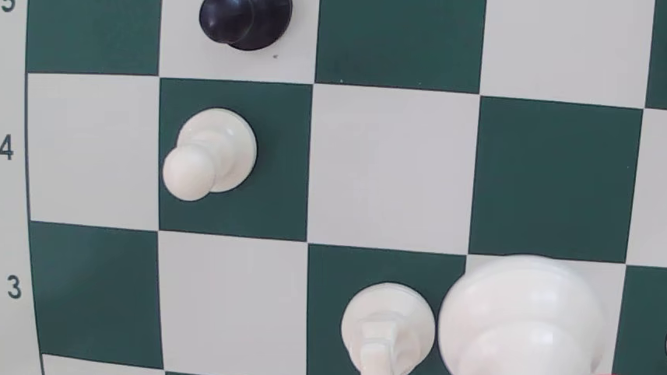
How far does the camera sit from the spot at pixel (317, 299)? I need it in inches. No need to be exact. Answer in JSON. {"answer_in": 9}
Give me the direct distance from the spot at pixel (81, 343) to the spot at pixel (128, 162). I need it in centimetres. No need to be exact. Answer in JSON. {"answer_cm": 5}
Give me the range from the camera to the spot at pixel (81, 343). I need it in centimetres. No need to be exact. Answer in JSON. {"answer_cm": 25}
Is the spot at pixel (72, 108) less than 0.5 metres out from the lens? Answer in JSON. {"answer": true}
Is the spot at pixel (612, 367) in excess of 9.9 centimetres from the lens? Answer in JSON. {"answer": true}
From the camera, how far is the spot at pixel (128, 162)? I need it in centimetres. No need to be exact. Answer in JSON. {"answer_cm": 23}
